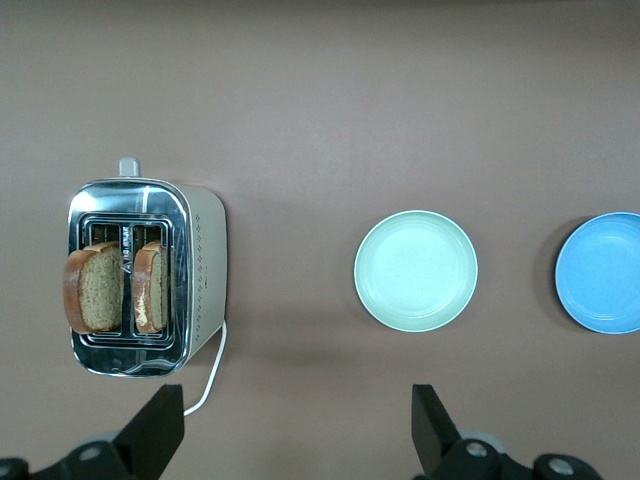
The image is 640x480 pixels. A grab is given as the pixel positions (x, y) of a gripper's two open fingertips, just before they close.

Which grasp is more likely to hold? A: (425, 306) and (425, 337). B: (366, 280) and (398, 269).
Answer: A

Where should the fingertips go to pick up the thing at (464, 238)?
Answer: [[415, 334], [417, 311]]

